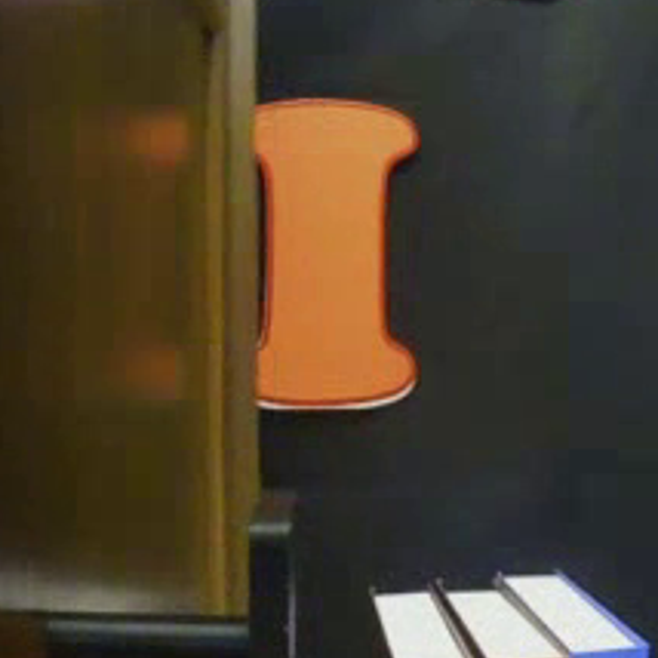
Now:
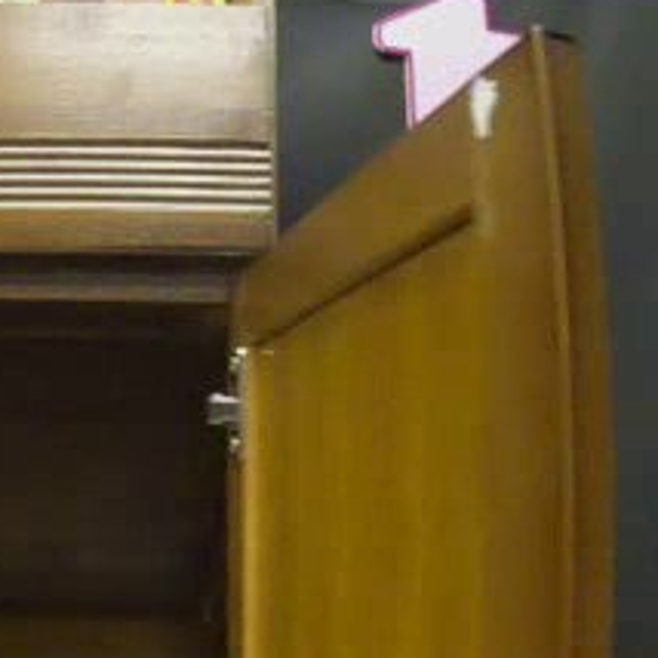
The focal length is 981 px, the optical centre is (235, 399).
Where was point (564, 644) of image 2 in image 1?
moved
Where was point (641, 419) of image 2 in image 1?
out of view
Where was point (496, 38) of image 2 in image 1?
out of view
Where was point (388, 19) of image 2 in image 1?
out of view
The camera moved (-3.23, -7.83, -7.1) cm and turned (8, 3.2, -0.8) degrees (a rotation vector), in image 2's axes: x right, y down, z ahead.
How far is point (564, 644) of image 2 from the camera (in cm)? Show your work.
In image 1: it moved, so can't triangulate
Estimated depth ≈ 17.7 cm
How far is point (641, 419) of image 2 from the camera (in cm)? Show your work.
In image 1: out of view, so can't triangulate
Estimated depth ≈ 104.0 cm
